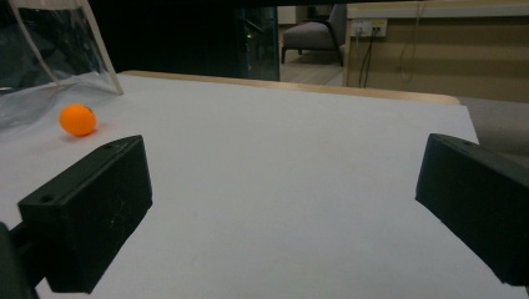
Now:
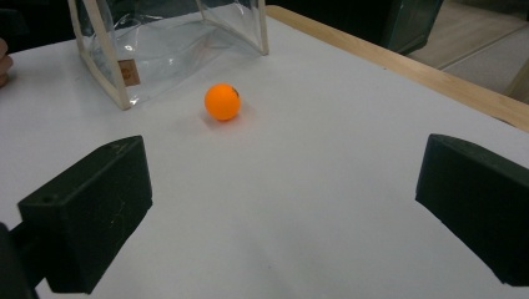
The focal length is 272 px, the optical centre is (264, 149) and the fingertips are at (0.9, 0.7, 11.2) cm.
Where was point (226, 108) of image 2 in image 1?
[82, 123]
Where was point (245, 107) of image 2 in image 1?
[103, 124]
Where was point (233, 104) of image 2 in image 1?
[89, 118]
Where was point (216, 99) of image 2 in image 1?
[70, 116]
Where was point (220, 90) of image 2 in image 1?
[73, 108]
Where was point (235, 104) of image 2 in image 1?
[90, 118]
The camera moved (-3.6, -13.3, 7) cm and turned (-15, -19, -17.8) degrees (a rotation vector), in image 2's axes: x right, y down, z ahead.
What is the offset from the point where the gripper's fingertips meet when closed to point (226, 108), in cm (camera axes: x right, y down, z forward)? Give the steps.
Match in image 1: (82, 123)
Lens distortion: small
Corrected for the turn = (82, 123) rotated by (15, 19, 17.8) degrees = (208, 18)
Parallax in y = 18 - 108 = -90 px
Pixels from centre = 18 - 149 = -131 px
Depth = (focal length * move down - pixels from centre * move ahead) / parallax = (272 * (-13.3) - (-131) * 7) / (-90) = (-3617.6 - (-917)) / (-90) = -2700.6 / (-90) = 30.0 cm
Right of the camera = (x - centre x) * depth / focal length = (226 - 264) * 30.0 / 272 = -4.2 cm
Down from the camera = (y - centre y) * depth / focal length = (108 - 149) * 30.0 / 272 = -4.5 cm
From the fingertips = (right, down, depth) - fingertips = (-4.2, -4.5, 30.0) - (0.9, 0.7, 11.2) = (-5.1, -5.2, 18.8) cm
Between the fingers? no
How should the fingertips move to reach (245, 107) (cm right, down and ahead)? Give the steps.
Match in image 1: (103, 124)
Lens distortion: small
Corrected for the turn = (103, 124) rotated by (15, 19, 17.8) degrees = (224, 23)
Parallax in y = 23 - 107 = -84 px
Pixels from centre = 23 - 149 = -126 px
Depth = (focal length * move down - pixels from centre * move ahead) / parallax = (272 * (-13.3) - (-126) * 7) / (-84) = (-3617.6 - (-882)) / (-84) = -2735.6 / (-84) = 32.6 cm
Right of the camera = (x - centre x) * depth / focal length = (245 - 264) * 32.6 / 272 = -2.3 cm
Down from the camera = (y - centre y) * depth / focal length = (107 - 149) * 32.6 / 272 = -5.0 cm
From the fingertips = (right, down, depth) - fingertips = (-2.3, -5.0, 32.6) - (0.9, 0.7, 11.2) = (-3.2, -5.7, 21.4) cm
Between the fingers? no
